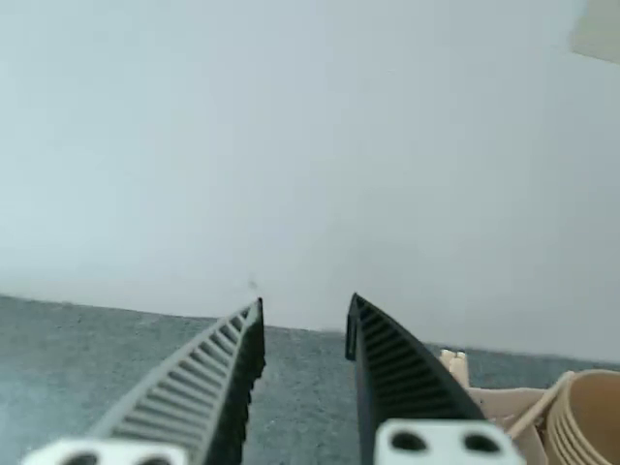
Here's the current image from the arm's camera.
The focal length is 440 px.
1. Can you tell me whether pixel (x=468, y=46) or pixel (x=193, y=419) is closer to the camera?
Pixel (x=193, y=419) is in front.
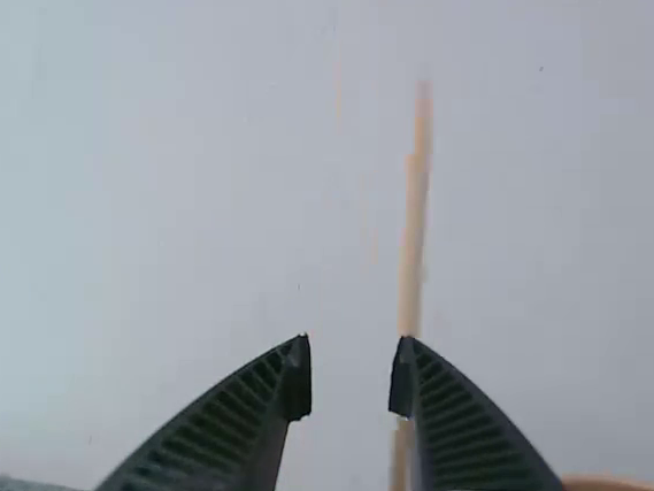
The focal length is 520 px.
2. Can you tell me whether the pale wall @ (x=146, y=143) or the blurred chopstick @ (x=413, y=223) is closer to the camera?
The blurred chopstick is in front.
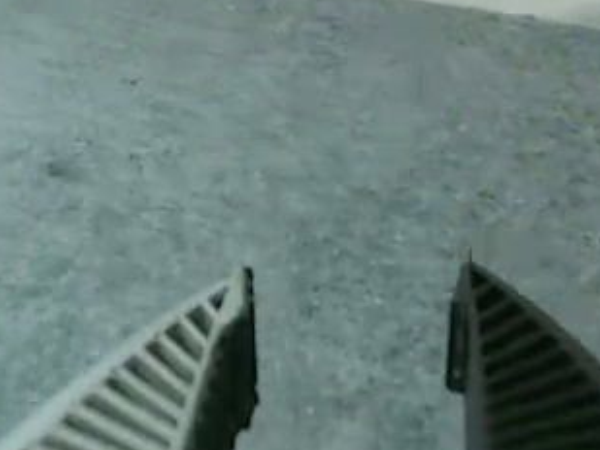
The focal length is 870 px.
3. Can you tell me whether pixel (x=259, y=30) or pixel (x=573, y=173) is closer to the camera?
Pixel (x=573, y=173) is in front.
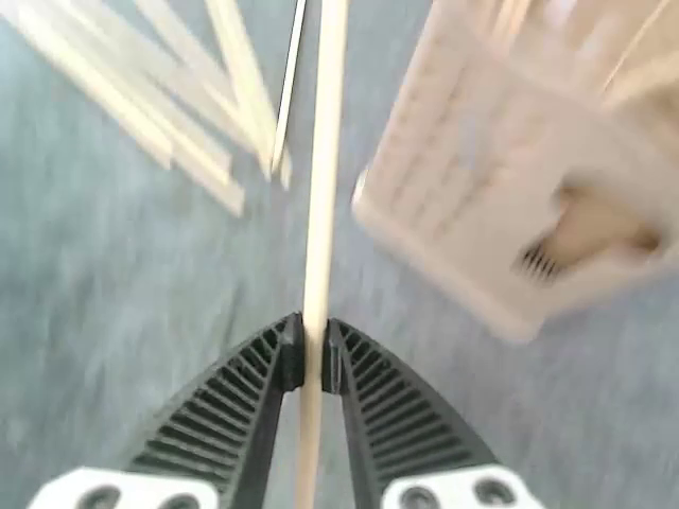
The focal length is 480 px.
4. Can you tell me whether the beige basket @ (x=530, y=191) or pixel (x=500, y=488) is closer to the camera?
Pixel (x=500, y=488) is in front.
